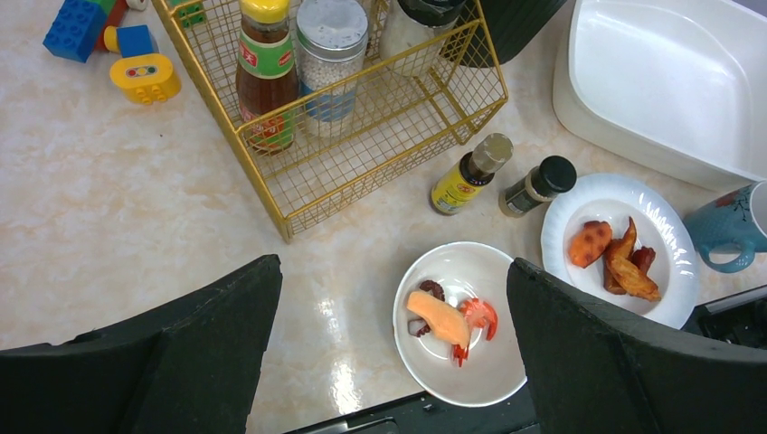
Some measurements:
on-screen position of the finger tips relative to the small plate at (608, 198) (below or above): below
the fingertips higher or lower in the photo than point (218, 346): higher
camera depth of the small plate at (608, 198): 489 millimetres
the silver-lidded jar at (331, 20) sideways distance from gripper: left 45 millimetres
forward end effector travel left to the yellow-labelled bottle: 190 millimetres
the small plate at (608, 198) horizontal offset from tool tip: right 274 millimetres
